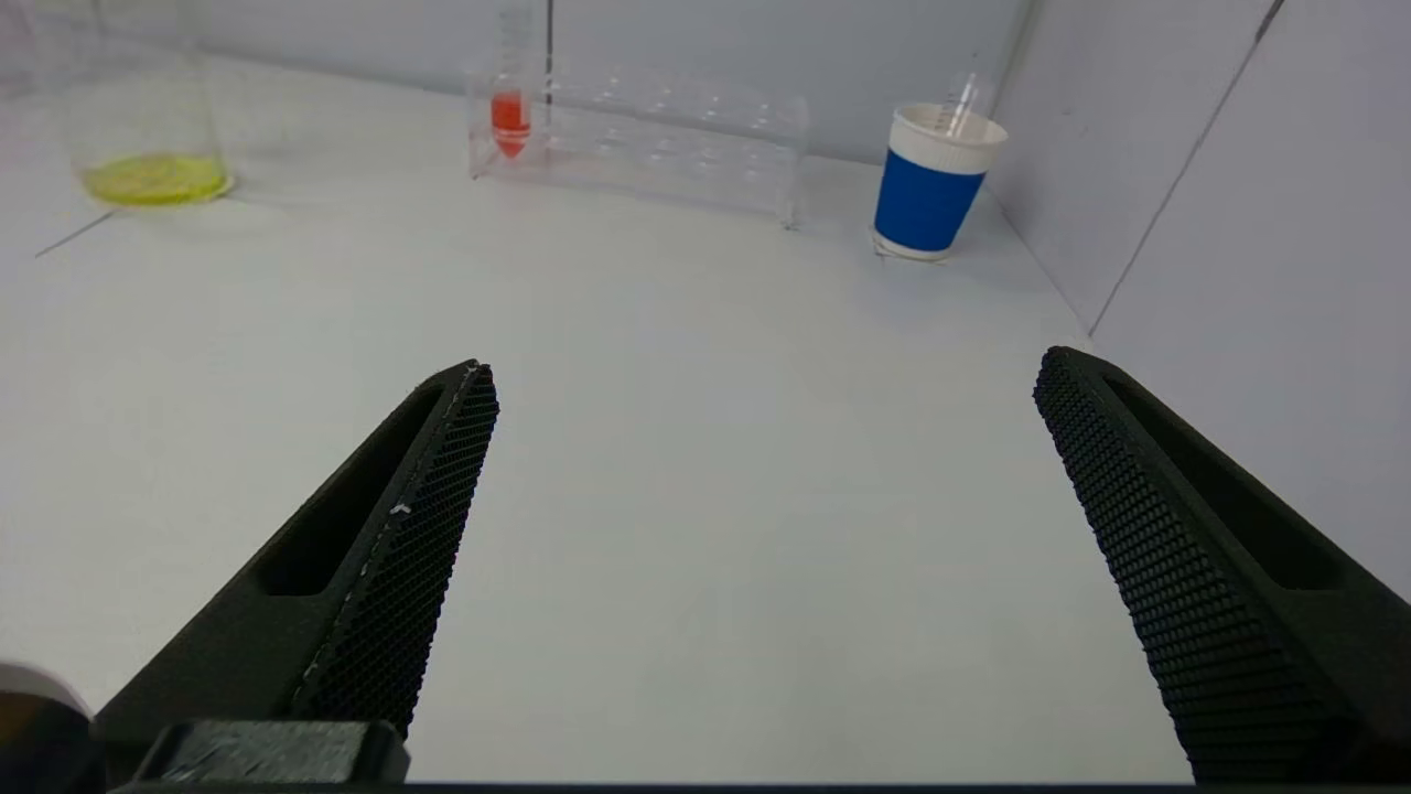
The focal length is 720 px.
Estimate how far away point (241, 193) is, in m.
0.443
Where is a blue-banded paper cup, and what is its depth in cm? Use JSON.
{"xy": [943, 152], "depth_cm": 46.3}
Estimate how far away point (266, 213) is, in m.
0.428
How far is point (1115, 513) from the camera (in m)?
0.100
